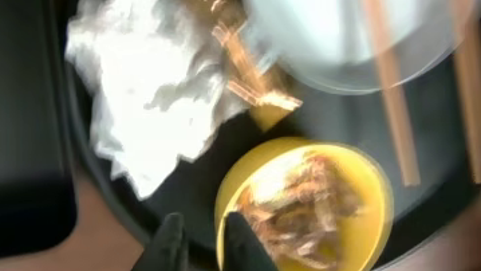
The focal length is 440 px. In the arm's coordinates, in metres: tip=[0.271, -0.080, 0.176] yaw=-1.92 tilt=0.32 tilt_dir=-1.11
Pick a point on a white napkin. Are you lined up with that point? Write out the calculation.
White napkin: at (148, 87)
Where the gripper would land: (143, 77)
Gap right in the picture: about 0.002 m
Gap up in the picture: about -0.007 m
Picture right, in the arm's axes = (cos(yaw), sin(yaw)) = (cos(-1.92), sin(-1.92)) = (-0.342, -0.940)
Picture up, in the arm's axes = (-sin(yaw), cos(yaw)) = (0.940, -0.342)
Move = gap right * picture right + gap up * picture up = 0.002 * (-0.342, -0.940) + (-0.007) * (0.940, -0.342) = (-0.007, 0.001) m
Goal = tip + move = (0.271, -0.080) + (-0.007, 0.001) = (0.264, -0.079) m
Length of the move = sqrt((-0.007)^2 + 0.001^2) = 0.007 m
Lined up (within 0.02 m)? 0.007 < 0.02, so yes
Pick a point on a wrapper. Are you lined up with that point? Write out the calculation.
Wrapper: at (228, 27)
Where the gripper would land: (143, 77)
Gap right in the picture: about 0.048 m
Gap up in the picture: about 0.028 m
Picture right, in the arm's axes = (cos(yaw), sin(yaw)) = (cos(-1.92), sin(-1.92)) = (-0.342, -0.940)
Picture up, in the arm's axes = (-sin(yaw), cos(yaw)) = (0.940, -0.342)
Move = gap right * picture right + gap up * picture up = 0.048 * (-0.342, -0.940) + 0.028 * (0.940, -0.342) = (0.010, -0.055) m
Goal = tip + move = (0.271, -0.080) + (0.010, -0.055) = (0.281, -0.135) m
Length of the move = sqrt(0.010^2 + (-0.055)^2) = 0.056 m
Lined up (within 0.02 m)? 0.056 >= 0.02, so no
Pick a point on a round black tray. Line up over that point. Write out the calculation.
Round black tray: at (335, 120)
Where the gripper would land: (143, 77)
Gap right in the picture: about 0.143 m
Gap up in the picture: about -0.046 m
Picture right, in the arm's axes = (cos(yaw), sin(yaw)) = (cos(-1.92), sin(-1.92)) = (-0.342, -0.940)
Picture up, in the arm's axes = (-sin(yaw), cos(yaw)) = (0.940, -0.342)
Move = gap right * picture right + gap up * picture up = 0.143 * (-0.342, -0.940) + (-0.046) * (0.940, -0.342) = (-0.092, -0.119) m
Goal = tip + move = (0.271, -0.080) + (-0.092, -0.119) = (0.179, -0.199) m
Length of the move = sqrt((-0.092)^2 + (-0.119)^2) = 0.150 m
Lined up before moving (within 0.02 m)? 0.150 >= 0.02, so no
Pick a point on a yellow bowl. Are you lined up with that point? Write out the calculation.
Yellow bowl: at (307, 215)
Where the gripper would land: (143, 77)
Gap right in the picture: about 0.113 m
Gap up in the picture: about -0.107 m
Picture right, in the arm's axes = (cos(yaw), sin(yaw)) = (cos(-1.92), sin(-1.92)) = (-0.342, -0.940)
Picture up, in the arm's axes = (-sin(yaw), cos(yaw)) = (0.940, -0.342)
Move = gap right * picture right + gap up * picture up = 0.113 * (-0.342, -0.940) + (-0.107) * (0.940, -0.342) = (-0.139, -0.070) m
Goal = tip + move = (0.271, -0.080) + (-0.139, -0.070) = (0.132, -0.150) m
Length of the move = sqrt((-0.139)^2 + (-0.070)^2) = 0.156 m
Lined up (within 0.02 m)? 0.156 >= 0.02, so no
